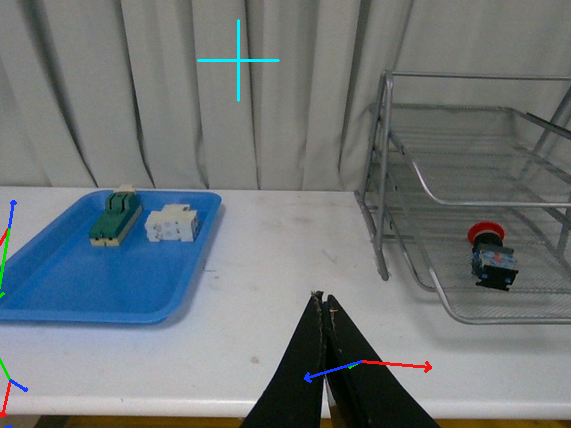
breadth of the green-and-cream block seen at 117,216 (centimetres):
5.5
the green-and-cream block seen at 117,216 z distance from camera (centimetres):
59.7
